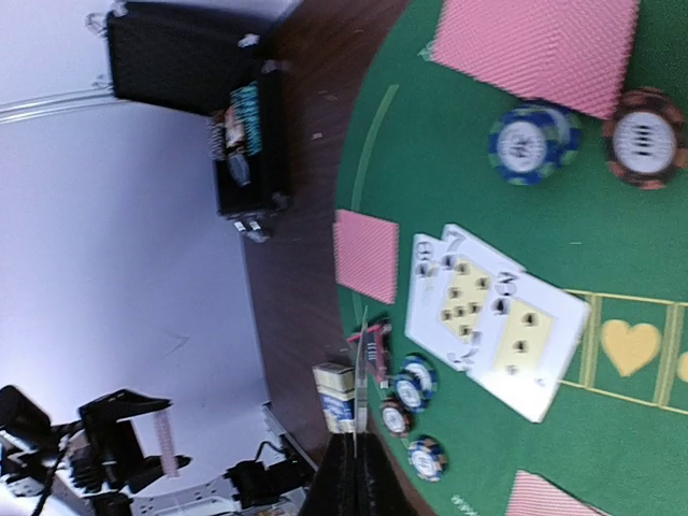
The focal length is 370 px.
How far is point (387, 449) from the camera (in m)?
0.36
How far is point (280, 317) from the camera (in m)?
0.57
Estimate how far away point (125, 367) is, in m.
0.64
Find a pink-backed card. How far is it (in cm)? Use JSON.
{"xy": [367, 241], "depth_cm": 32.4}
